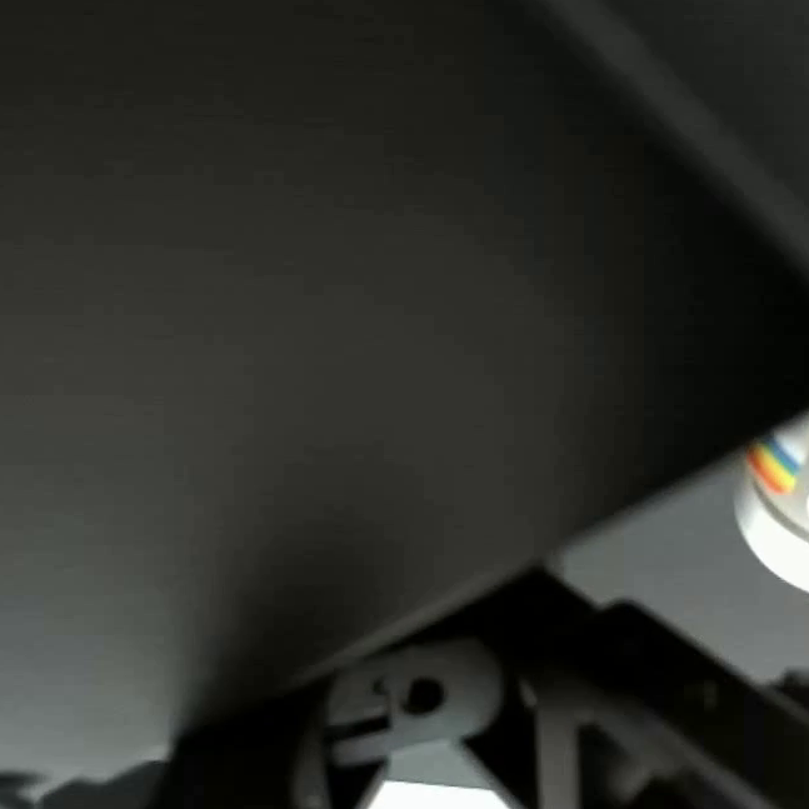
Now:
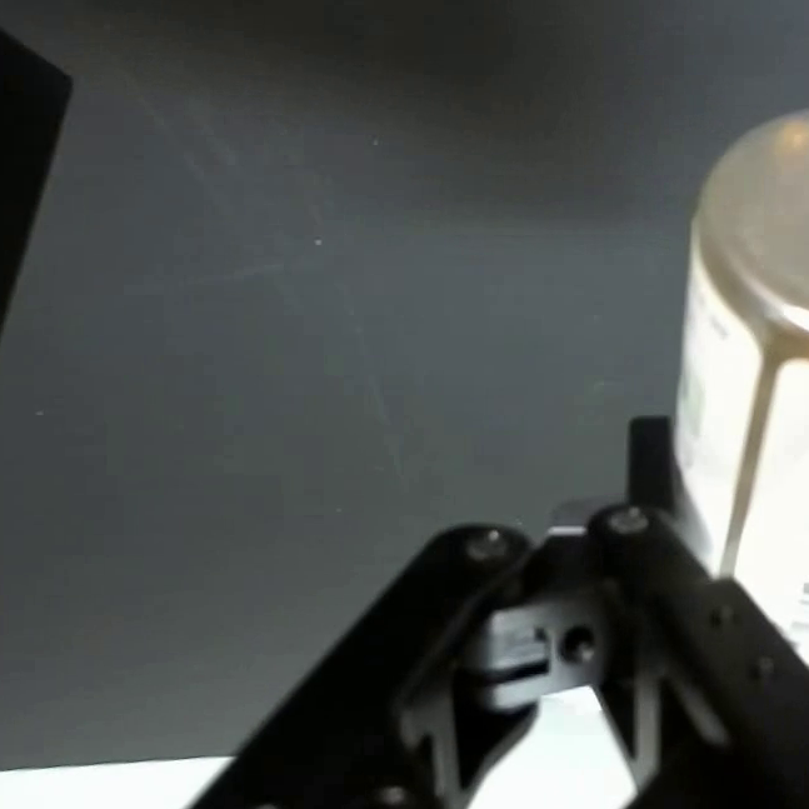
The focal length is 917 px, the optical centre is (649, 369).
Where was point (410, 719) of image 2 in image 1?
on the gripper
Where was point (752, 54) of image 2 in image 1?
out of view
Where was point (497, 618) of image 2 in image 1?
on the gripper
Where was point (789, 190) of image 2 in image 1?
moved
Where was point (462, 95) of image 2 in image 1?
out of view
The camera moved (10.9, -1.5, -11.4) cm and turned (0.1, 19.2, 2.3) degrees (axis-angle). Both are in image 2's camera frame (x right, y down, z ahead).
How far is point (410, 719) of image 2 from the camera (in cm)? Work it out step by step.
Match in image 1: it moves with the camera, so can't triangulate
Depth ≈ 8.8 cm
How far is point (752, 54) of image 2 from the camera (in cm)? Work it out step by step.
Match in image 1: out of view, so can't triangulate
Depth ≈ 25.9 cm
